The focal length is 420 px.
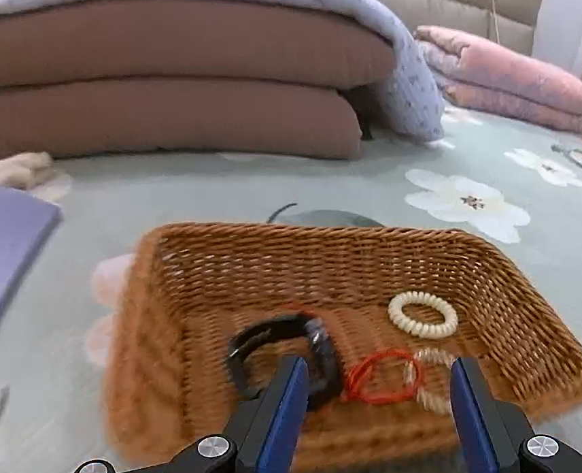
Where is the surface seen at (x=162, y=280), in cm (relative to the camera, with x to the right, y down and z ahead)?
(-8.9, 2.8, 27.9)

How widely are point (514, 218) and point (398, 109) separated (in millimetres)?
271

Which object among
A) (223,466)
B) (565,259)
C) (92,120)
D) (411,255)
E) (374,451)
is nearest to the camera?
(223,466)

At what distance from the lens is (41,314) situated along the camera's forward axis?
11.42 inches

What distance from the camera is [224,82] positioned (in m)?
0.541

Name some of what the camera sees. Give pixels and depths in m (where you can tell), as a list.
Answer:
- cream spiral ring (423, 313)
- black band (282, 346)
- pink quilt (506, 76): 1.087 m
- wicker basket (174, 295): 0.295 m
- red cord bracelet (383, 376)
- clear bead bracelet (433, 390)

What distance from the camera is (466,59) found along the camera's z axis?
1.077m

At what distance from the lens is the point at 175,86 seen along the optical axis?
1.712 ft

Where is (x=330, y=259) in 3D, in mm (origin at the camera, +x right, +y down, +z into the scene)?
(30, 18, 320)

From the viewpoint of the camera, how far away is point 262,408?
90 millimetres

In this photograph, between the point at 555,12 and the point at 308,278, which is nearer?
the point at 308,278

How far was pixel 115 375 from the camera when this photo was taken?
0.604ft

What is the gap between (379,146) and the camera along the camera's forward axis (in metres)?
0.693

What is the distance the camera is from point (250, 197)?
48.4cm

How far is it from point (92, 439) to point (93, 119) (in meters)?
0.418

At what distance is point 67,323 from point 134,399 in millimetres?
149

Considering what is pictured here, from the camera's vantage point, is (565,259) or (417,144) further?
(417,144)

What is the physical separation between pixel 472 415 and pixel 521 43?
2032 millimetres
